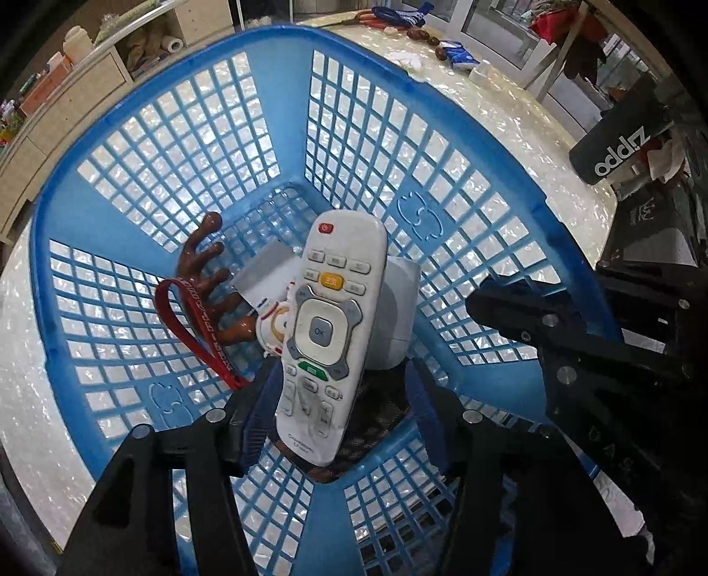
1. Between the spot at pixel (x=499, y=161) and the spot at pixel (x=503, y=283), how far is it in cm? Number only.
5.8
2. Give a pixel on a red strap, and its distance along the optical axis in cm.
(x=199, y=319), 15.7 centimeters
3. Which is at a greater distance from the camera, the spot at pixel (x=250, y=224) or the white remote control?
spot at pixel (x=250, y=224)
